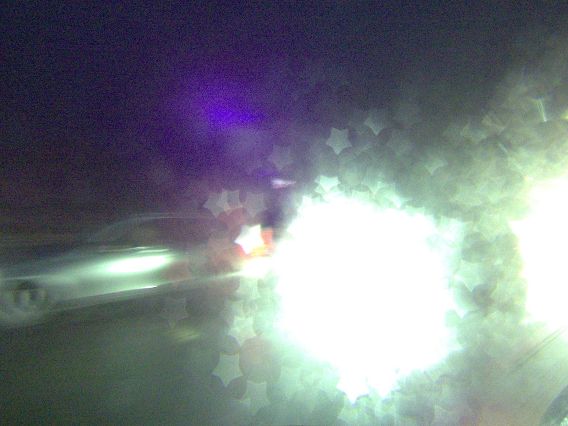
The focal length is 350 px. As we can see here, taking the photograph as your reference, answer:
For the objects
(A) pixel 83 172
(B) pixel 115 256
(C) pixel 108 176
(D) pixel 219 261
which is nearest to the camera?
(B) pixel 115 256

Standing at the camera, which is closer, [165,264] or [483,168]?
[165,264]

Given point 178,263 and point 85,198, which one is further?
point 85,198

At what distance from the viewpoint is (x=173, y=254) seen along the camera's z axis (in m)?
5.61

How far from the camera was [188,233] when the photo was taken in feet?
19.9

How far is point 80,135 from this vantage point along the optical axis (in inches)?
1788

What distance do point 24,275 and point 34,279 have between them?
16 cm

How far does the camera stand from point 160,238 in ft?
18.1

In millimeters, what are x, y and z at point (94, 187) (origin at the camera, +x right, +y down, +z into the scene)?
(-24195, -3152, 45923)

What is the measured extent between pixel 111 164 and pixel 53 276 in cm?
4699

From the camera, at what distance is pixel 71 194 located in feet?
143

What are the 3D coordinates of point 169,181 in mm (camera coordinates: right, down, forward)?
(-9827, -2594, 30711)

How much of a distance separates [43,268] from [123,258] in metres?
0.98

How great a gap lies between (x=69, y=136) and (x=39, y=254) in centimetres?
4594

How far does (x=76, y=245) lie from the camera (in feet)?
16.7

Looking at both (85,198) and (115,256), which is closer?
(115,256)

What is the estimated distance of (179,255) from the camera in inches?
223

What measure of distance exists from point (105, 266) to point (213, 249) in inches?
64.8

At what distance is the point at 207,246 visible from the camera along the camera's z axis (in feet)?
19.6

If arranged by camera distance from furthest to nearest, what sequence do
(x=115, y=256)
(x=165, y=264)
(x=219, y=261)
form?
1. (x=219, y=261)
2. (x=165, y=264)
3. (x=115, y=256)

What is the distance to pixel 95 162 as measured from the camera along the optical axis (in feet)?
143

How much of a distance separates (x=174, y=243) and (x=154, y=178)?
2762 cm

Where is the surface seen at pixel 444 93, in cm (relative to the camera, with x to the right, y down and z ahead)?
(55, -40, 119)
